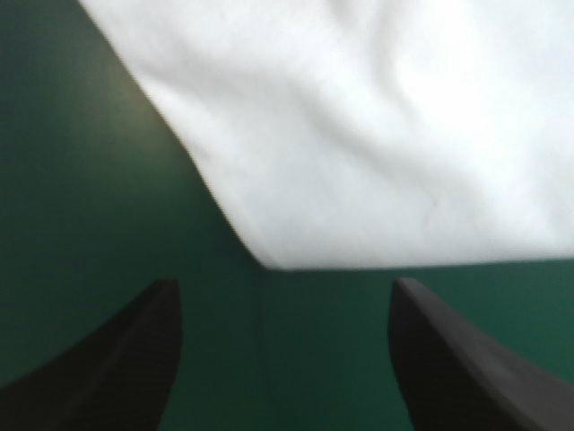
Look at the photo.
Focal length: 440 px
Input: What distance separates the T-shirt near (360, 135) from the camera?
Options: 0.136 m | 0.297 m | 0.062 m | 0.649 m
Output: 0.136 m
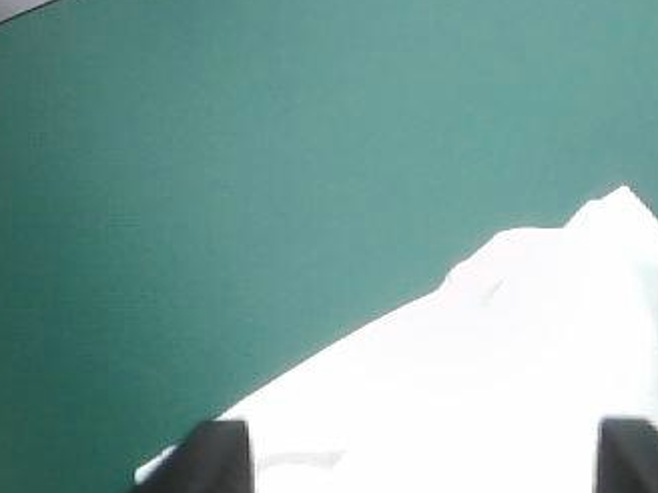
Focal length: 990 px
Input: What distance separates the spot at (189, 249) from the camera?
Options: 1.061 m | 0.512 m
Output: 0.512 m
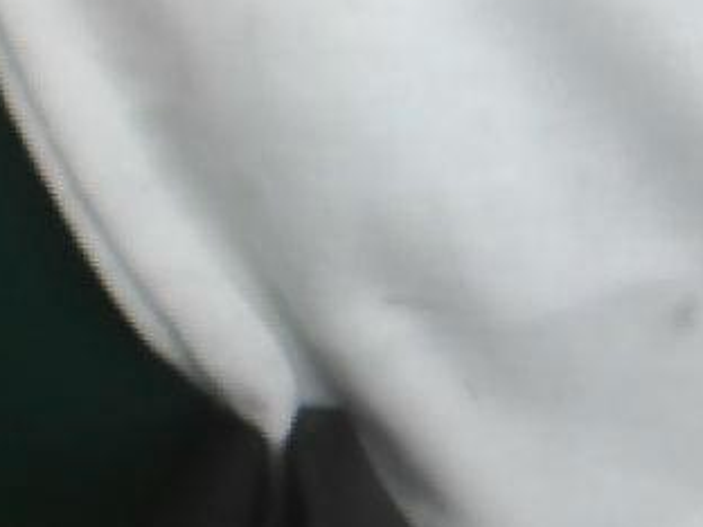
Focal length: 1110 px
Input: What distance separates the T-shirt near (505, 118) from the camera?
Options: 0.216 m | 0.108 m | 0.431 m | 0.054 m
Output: 0.108 m
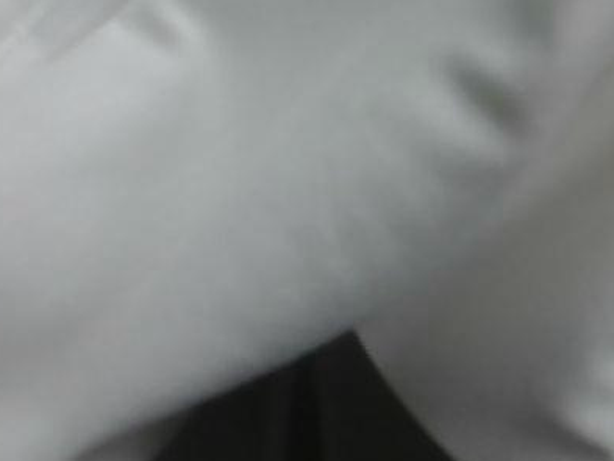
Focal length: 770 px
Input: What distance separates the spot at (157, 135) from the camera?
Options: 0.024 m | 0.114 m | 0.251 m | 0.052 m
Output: 0.114 m
